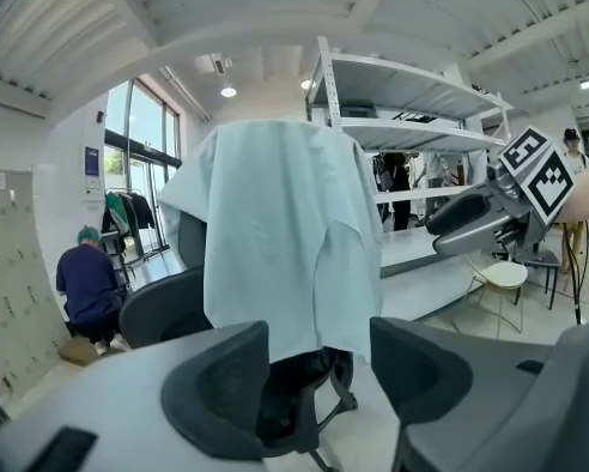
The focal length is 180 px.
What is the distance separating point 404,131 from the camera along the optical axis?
879 millimetres

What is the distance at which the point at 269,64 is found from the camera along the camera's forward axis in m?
4.451

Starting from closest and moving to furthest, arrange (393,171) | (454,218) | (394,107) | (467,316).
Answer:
(454,218) < (467,316) < (394,107) < (393,171)

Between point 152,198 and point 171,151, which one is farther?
point 171,151

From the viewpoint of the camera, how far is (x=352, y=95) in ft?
3.796

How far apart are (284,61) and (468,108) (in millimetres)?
5869

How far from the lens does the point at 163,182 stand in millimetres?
4492

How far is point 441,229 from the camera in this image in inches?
8.28

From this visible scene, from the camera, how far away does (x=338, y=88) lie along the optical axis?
105.6 cm

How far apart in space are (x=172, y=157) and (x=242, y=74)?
345.5 centimetres

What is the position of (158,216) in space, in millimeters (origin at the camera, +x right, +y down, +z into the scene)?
(-3553, -479, 4202)

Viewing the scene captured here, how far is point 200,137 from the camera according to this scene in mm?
6133

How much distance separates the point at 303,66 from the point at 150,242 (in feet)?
22.983

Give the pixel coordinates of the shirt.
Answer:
(284,236)

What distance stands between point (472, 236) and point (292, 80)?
7.823 metres

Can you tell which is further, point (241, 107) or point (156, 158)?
point (241, 107)

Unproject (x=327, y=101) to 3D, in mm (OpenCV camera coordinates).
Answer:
(244, -1100, 1240)

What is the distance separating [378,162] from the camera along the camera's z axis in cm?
184.9
